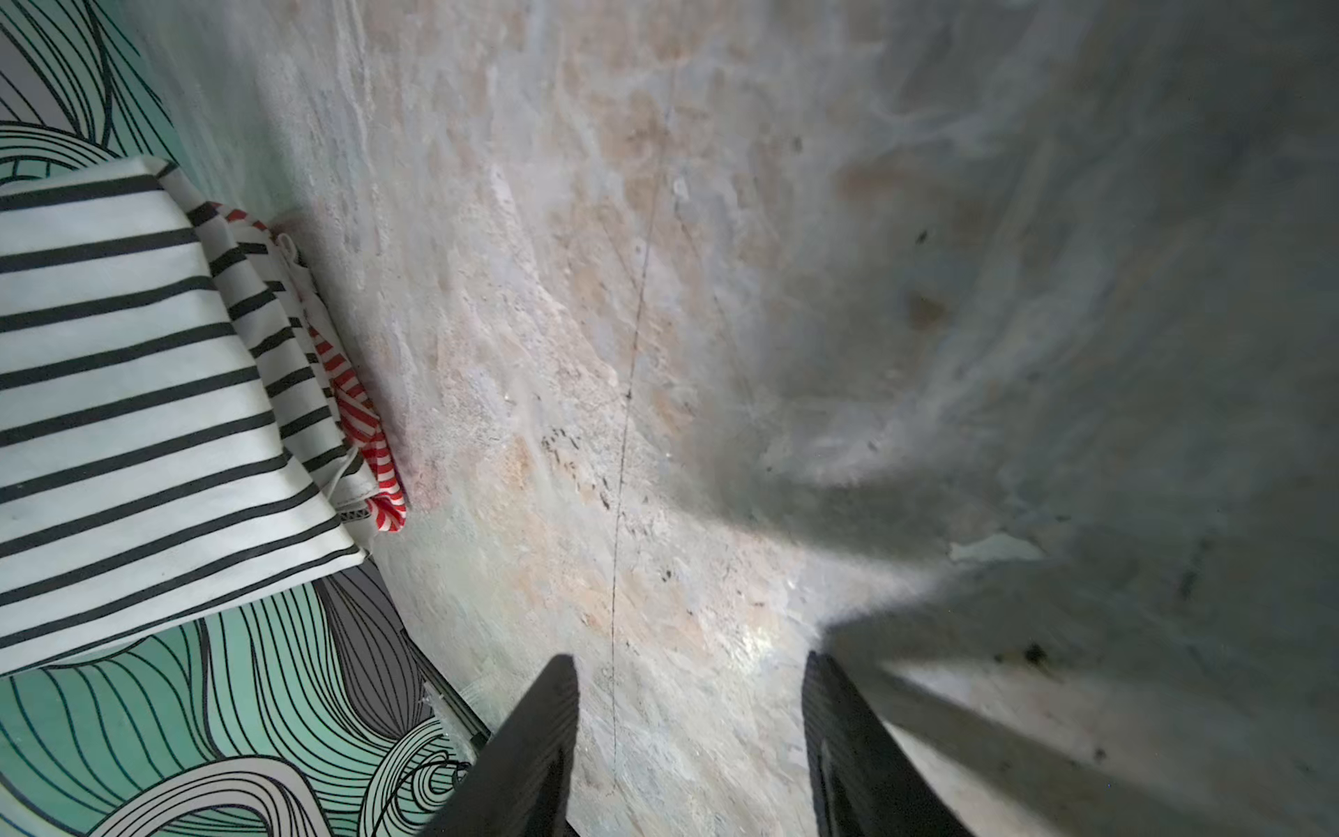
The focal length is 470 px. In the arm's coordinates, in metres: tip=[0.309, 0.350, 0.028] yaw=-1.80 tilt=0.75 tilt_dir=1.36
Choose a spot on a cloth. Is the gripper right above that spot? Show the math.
Cloth: at (178, 457)
Spot straight below the gripper: (681, 681)
Offset right in the picture ≈ -0.237 m
Offset up in the picture ≈ -0.022 m (as if seen from straight overhead; perspective puts the point's pixel above the landing spot)
Picture right, in the arm's axes = (cos(yaw), sin(yaw)) = (cos(-1.80), sin(-1.80)) = (-0.227, -0.974)
Picture up, in the arm's axes = (-sin(yaw), cos(yaw)) = (0.974, -0.227)
Move = offset right · picture right + offset up · picture up = -0.237 · (-0.227, -0.974) + (-0.022) · (0.974, -0.227) = (0.032, 0.236) m
New position = tip + move = (0.309, 0.350) + (0.032, 0.236) = (0.341, 0.586) m
Distance to move = √(0.032² + 0.236²) = 0.238 m
Lined up (within 0.02 m)? 0.238 ≥ 0.02, so no
